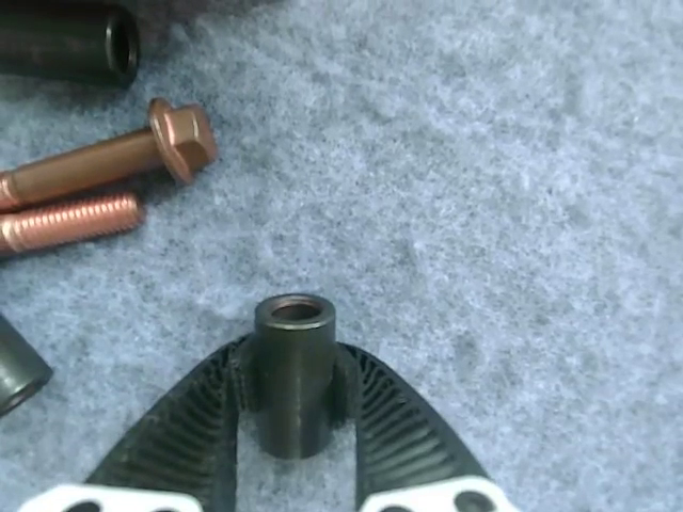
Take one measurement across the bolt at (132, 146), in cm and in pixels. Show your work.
Real size ≈ 4.4 cm
Endpoints: (32, 162), (211, 135)
Size in pixels = √((211 - 32)² + (162 - 135)²) = 181 px
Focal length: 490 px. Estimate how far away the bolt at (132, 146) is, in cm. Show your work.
Distance from the camera = focal length × real size / size in pixels = 490 × 4.4 / 181 = 11.9 cm
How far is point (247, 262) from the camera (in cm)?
13.2
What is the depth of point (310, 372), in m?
0.105
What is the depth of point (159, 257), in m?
0.131
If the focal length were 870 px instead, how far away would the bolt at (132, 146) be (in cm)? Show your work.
Distance from the camera = focal length × real size / size in pixels = 870 × 4.4 / 181 = 21.1 cm
